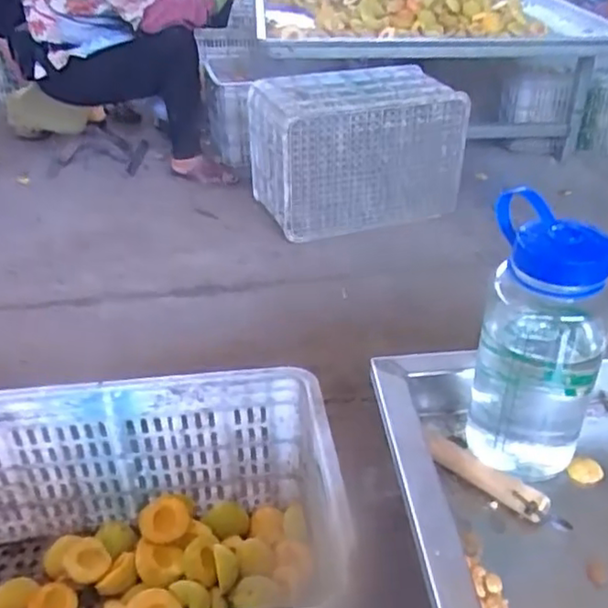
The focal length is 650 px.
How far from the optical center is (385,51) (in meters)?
1.692

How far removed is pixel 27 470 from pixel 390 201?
3.792 feet

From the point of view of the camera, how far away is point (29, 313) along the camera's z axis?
1438 millimetres

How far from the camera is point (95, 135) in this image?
6.964 ft

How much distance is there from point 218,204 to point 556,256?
148.1 cm

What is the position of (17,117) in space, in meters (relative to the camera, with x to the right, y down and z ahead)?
(-0.800, -0.520, 1.863)

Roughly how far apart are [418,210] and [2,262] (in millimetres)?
1130

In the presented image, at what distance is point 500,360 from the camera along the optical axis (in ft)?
1.784

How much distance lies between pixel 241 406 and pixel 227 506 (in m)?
0.182

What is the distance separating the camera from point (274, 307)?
5.038 ft

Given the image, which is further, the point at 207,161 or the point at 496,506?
the point at 207,161

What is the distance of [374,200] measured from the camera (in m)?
1.703

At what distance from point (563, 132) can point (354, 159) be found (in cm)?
83.5

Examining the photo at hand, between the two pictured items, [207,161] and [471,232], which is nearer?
[471,232]

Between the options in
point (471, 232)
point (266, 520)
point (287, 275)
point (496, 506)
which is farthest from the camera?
point (471, 232)

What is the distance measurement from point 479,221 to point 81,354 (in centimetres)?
108.4

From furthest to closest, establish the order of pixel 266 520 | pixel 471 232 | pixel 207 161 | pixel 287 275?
pixel 207 161, pixel 471 232, pixel 287 275, pixel 266 520

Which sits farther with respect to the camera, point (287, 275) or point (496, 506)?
point (287, 275)

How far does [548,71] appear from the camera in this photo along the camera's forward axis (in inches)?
79.92

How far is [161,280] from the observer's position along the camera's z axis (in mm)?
1577

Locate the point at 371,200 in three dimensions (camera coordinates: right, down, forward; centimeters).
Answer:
(17.7, -27.2, 169.8)

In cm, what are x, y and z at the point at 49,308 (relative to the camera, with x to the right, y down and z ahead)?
(-55.8, 1.0, 144.7)

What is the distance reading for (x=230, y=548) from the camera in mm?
874
